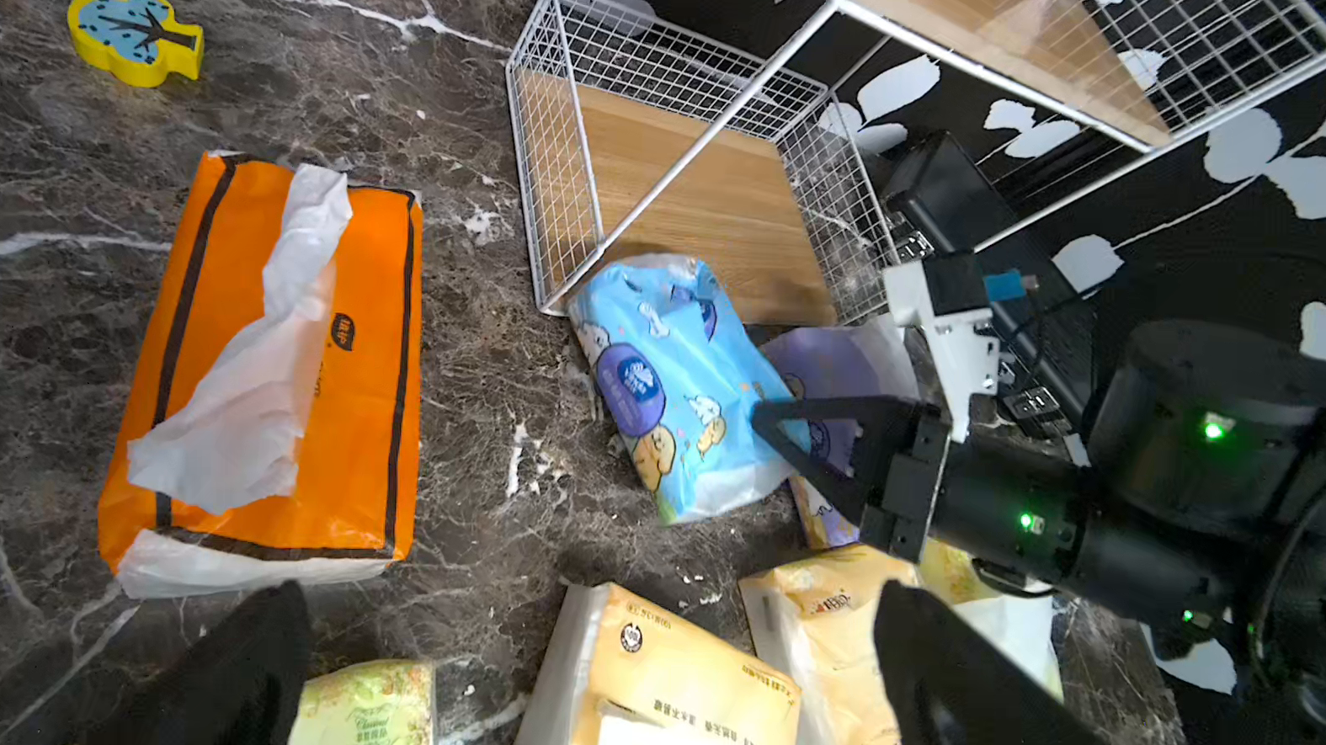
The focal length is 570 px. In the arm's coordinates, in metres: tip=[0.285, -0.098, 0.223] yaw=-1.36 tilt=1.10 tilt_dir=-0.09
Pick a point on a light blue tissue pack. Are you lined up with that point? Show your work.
Light blue tissue pack: at (671, 391)
Going straight down, the gripper lands at: (363, 647)
Gap right in the image: about 0.133 m
Gap up in the image: about 0.118 m
Image right, in the arm's axes = (cos(yaw), sin(yaw)) = (cos(-1.36), sin(-1.36)) = (0.209, -0.978)
Image up, in the arm's axes = (-sin(yaw), cos(yaw)) = (0.978, 0.209)
Move = gap right * image right + gap up * image up = 0.133 * (0.209, -0.978) + 0.118 * (0.978, 0.209) = (0.143, -0.105) m
Target = tip + move = (0.285, -0.098) + (0.143, -0.105) = (0.428, -0.203) m
Distance to move = sqrt(0.143^2 + (-0.105)^2) = 0.177 m
Lined up (within 0.02 m)? 0.177 >= 0.02, so no
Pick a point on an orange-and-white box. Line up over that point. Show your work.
Orange-and-white box: at (279, 362)
Going straight down, the gripper lands at: (363, 647)
Gap right in the image: about -0.060 m
Gap up in the image: about 0.075 m
Image right, in the arm's axes = (cos(yaw), sin(yaw)) = (cos(-1.36), sin(-1.36)) = (0.209, -0.978)
Image up, in the arm's axes = (-sin(yaw), cos(yaw)) = (0.978, 0.209)
Move = gap right * image right + gap up * image up = -0.060 * (0.209, -0.978) + 0.075 * (0.978, 0.209) = (0.061, 0.074) m
Target = tip + move = (0.285, -0.098) + (0.061, 0.074) = (0.346, -0.024) m
Distance to move = sqrt(0.061^2 + 0.074^2) = 0.096 m
Already lined up (within 0.02 m)? 0.096 >= 0.02, so no
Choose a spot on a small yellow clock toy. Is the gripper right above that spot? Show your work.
Small yellow clock toy: at (134, 35)
Going straight down, the gripper lands at: (363, 647)
Gap right in the image: about -0.170 m
Gap up in the image: about 0.255 m
Image right, in the arm's axes = (cos(yaw), sin(yaw)) = (cos(-1.36), sin(-1.36)) = (0.209, -0.978)
Image up, in the arm's axes = (-sin(yaw), cos(yaw)) = (0.978, 0.209)
Move = gap right * image right + gap up * image up = -0.170 * (0.209, -0.978) + 0.255 * (0.978, 0.209) = (0.214, 0.220) m
Target = tip + move = (0.285, -0.098) + (0.214, 0.220) = (0.499, 0.122) m
Distance to move = sqrt(0.214^2 + 0.220^2) = 0.307 m
Lined up (within 0.02 m)? 0.307 >= 0.02, so no
